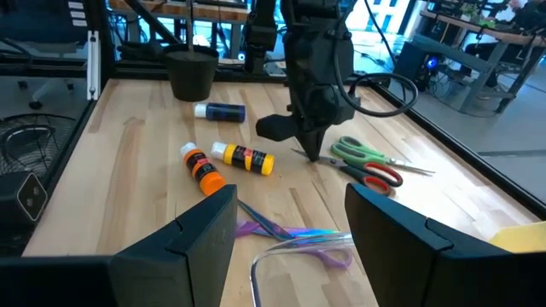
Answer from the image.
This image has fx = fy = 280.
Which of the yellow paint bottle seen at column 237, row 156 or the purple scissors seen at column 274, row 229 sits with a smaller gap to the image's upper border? the yellow paint bottle
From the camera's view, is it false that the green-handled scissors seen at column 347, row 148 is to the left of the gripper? yes
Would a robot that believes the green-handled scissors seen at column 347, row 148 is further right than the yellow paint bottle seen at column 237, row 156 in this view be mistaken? no
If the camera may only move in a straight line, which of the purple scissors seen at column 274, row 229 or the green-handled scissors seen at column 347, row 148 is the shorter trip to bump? the purple scissors
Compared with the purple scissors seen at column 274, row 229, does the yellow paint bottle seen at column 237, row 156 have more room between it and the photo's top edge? no
